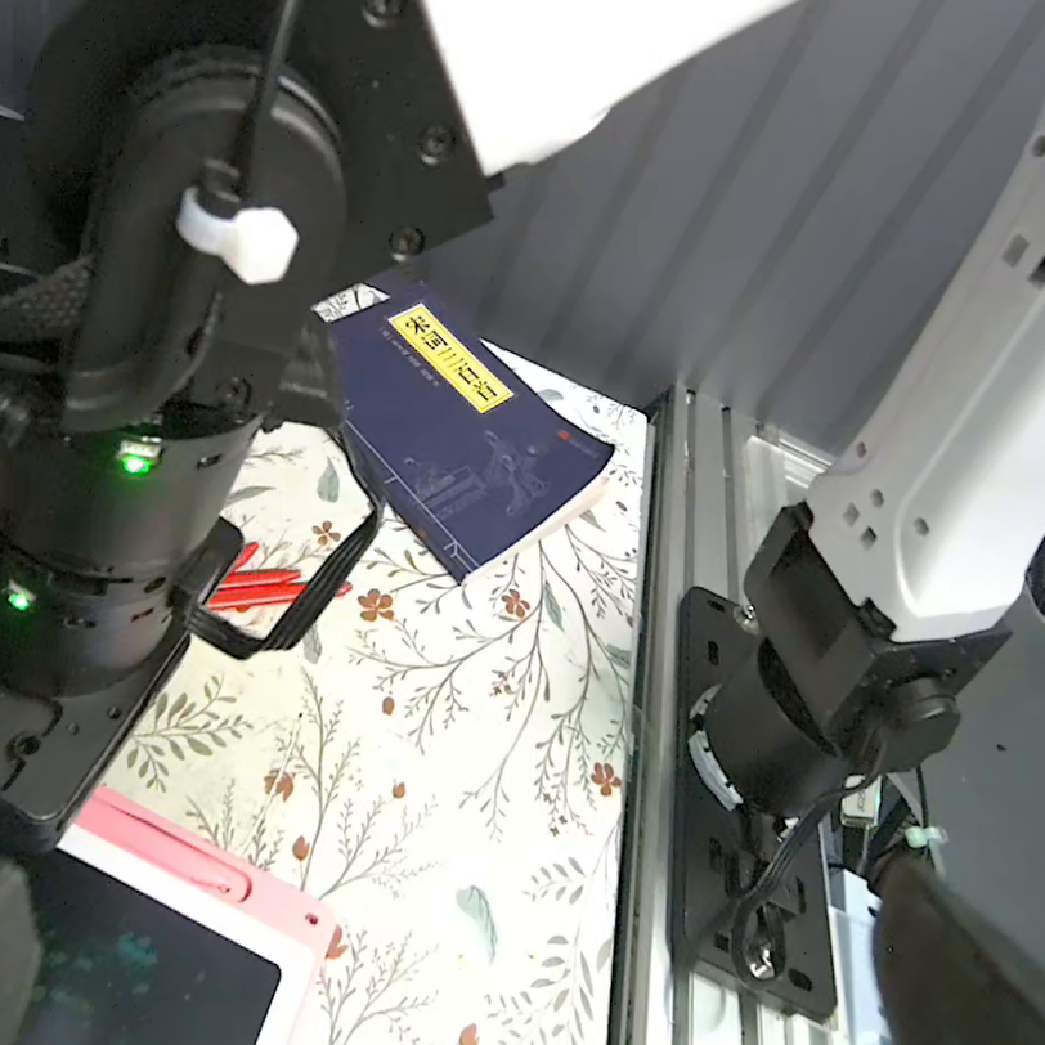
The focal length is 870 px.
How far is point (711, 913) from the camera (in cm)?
35.7
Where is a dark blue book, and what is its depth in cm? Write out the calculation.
Location: (485, 466)
Edges: (357, 313), (546, 528)
Size in the image = √((546 - 357)² + (528 - 313)²) = 286 px
Real size ≈ 18.0 cm
Distance = focal length × real size / size in the image = 870 × 18.0 / 286 = 54.8 cm
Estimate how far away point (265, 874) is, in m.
0.314
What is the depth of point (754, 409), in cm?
67.4
